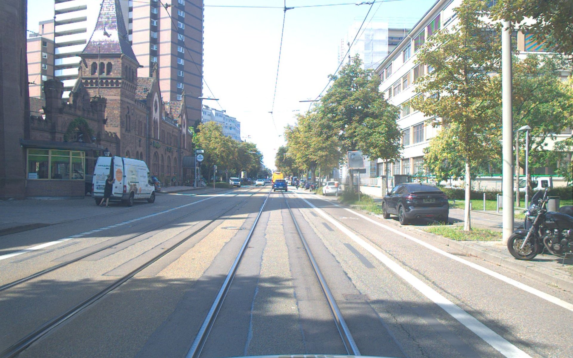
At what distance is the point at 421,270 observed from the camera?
346 inches

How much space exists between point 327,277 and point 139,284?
294cm

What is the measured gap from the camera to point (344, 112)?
35454mm

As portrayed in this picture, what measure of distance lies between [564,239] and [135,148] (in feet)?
143

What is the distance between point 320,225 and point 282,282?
9712 millimetres

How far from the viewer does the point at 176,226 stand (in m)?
15.8

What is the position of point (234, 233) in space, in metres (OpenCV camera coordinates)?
(-1.66, 1.60, 14.04)

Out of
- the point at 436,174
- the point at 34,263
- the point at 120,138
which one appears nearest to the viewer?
the point at 34,263

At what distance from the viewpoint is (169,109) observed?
67.9 metres

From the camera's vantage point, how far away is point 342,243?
1207 centimetres

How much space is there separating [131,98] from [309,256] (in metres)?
40.9

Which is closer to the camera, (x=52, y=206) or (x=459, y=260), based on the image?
(x=459, y=260)

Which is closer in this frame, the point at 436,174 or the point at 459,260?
the point at 459,260

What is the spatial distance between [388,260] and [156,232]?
7344 mm

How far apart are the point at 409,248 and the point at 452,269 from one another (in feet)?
9.40

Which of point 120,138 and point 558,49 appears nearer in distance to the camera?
point 558,49

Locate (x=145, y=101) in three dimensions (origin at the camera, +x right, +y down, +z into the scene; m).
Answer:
(-16.10, -7.87, 53.20)

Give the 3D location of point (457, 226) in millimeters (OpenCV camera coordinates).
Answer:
(5554, 1612, 16055)

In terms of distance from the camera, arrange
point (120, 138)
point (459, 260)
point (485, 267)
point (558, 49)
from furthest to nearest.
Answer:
point (120, 138) > point (558, 49) > point (459, 260) > point (485, 267)

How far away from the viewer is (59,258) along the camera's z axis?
9361 millimetres

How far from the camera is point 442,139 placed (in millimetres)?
35379

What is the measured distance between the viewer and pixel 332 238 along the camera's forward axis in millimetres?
13161

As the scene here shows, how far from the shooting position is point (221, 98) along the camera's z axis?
3994 centimetres
